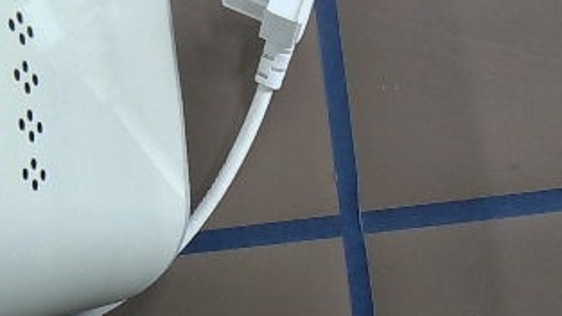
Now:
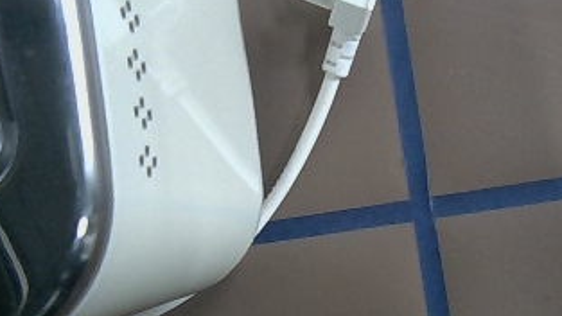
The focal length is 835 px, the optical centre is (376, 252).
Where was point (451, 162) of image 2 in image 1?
[382, 178]
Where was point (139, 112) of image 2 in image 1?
[25, 125]
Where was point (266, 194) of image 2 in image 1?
[194, 205]
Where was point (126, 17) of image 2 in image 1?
[16, 28]
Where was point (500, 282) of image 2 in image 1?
[427, 300]
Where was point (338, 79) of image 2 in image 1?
[270, 91]
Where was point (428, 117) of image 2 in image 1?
[360, 132]
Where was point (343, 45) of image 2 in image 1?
[275, 58]
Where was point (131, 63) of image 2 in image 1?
[19, 76]
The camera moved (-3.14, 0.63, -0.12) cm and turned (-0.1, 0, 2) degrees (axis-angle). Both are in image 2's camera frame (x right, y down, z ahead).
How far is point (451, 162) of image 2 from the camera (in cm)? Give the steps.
Same point in image 1: (382, 178)
Lens distortion: small
Corrected for the turn = (382, 178) rotated by (0.1, 0, -2) degrees = (379, 176)
Shift in x = 379 - 451 = -72 px
Pixels from centre = 379 - 376 = 3 px
Depth = (focal length × move right - pixels from centre × move ahead) / shift = (835 × (-3.14) - 3 × (-0.12)) / (-72) = (-2621.9 - (-0.36)) / (-72) = -2621.54 / (-72) = 36.4 cm
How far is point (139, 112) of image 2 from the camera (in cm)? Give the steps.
Same point in image 1: (25, 125)
Lens distortion: small
Corrected for the turn = (25, 125) rotated by (0.1, 0, -2) degrees = (21, 136)
Shift in x = 21 - 139 = -118 px
Pixels from centre = 21 - 376 = -355 px
Depth = (focal length × move right - pixels from centre × move ahead) / shift = (835 × (-3.14) - (-355) × (-0.12)) / (-118) = (-2621.9 - 42.6) / (-118) = -2664.5 / (-118) = 22.6 cm
